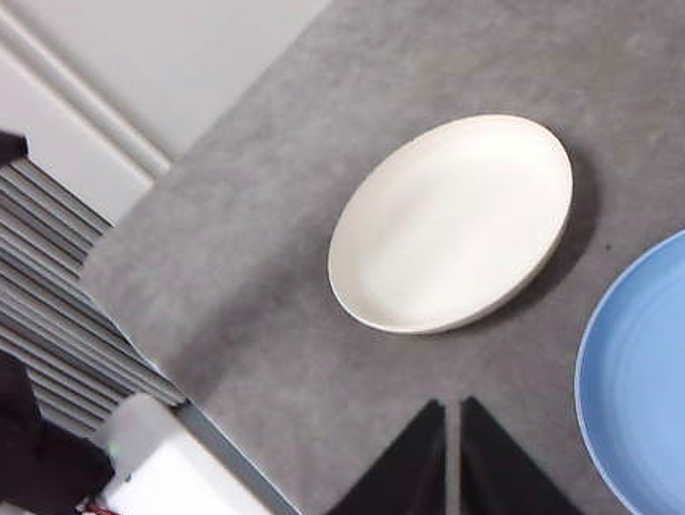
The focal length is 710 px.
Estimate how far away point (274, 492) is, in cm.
48.4
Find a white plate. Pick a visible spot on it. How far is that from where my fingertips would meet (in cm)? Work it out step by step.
Where the fingertips would meet: pixel (455, 422), depth ≈ 12.3 cm
White plate: pixel (456, 221), depth ≈ 54.6 cm
Forward = object depth - fingertip depth = 54.6 - 12.3 = 42.3 cm
Right of the fingertips ≈ 0.4 cm
Down from the fingertips ≈ -5.3 cm
Total distance = √(forward² + right² + down²) = √(42.3² + 0.4² + (-5.3)²) = 42.6 cm
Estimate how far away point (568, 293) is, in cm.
46.2
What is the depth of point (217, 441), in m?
0.535
